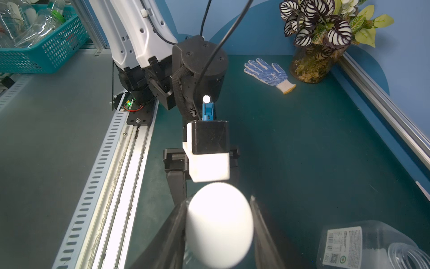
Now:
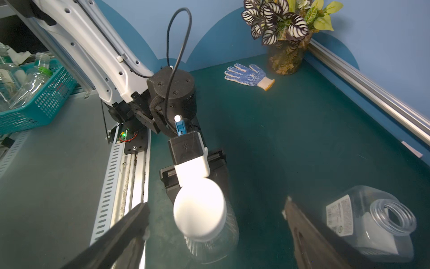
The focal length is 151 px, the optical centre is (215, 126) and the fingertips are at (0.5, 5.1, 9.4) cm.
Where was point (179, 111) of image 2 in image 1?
[203, 91]
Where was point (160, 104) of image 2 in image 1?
[184, 78]
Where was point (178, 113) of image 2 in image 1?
[204, 93]
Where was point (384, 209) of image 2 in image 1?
[405, 256]
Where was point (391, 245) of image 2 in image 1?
out of view
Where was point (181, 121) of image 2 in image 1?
[211, 104]
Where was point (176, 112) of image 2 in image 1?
[199, 91]
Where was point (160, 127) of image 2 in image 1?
[178, 104]
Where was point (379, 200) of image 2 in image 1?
[401, 244]
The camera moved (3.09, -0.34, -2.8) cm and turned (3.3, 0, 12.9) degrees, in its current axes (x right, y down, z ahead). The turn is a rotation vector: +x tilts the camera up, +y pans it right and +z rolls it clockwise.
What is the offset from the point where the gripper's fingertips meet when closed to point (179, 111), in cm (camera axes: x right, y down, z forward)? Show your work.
In image 1: (203, 91)
Lens distortion: small
Without the rotation = (203, 91) rotated by (-3.3, 0, -12.9) degrees = (197, 103)
Shift in x = 197 - 179 = 18 px
Pixels from centre = 197 - 215 = -18 px
Depth = (focal length × move right - pixels from centre × move ahead) / shift = (151 × 3.09 - (-18) × (-2.8)) / 18 = (466.59 - 50.4) / 18 = 416.19 / 18 = 23.1 cm
Right of the camera ≈ -5.6 cm
Down from the camera ≈ -2.1 cm
Offset = (right, down, depth) - fingertips = (-5.6, -2.1, 23.1) - (0.5, 5.1, 9.4) = (-6.1, -7.2, 13.7) cm
If I closed now, would that point be between the fingertips? no
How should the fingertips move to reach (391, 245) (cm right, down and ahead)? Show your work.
In image 1: out of view, so can't triangulate
Depth by eye ≈ 19.8 cm
Right of the camera ≈ 23.0 cm
Down from the camera ≈ 14.7 cm
Offset = (right, down, depth) - fingertips = (23.0, 14.7, 19.8) - (0.5, 5.1, 9.4) = (22.5, 9.6, 10.4) cm
If I closed now, would that point be between the fingertips? no
